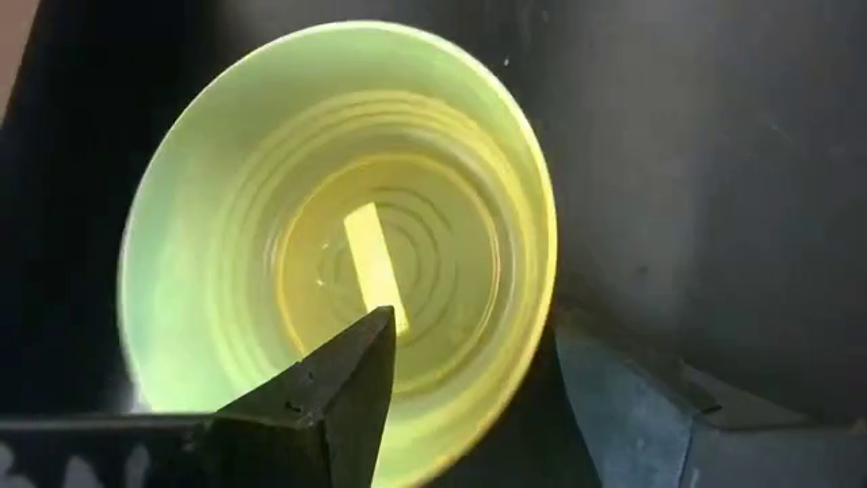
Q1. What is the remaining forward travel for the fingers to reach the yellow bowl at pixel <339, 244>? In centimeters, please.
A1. about 5.0cm

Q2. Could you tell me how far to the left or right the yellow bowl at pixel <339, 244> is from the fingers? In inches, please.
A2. left by 1.8in

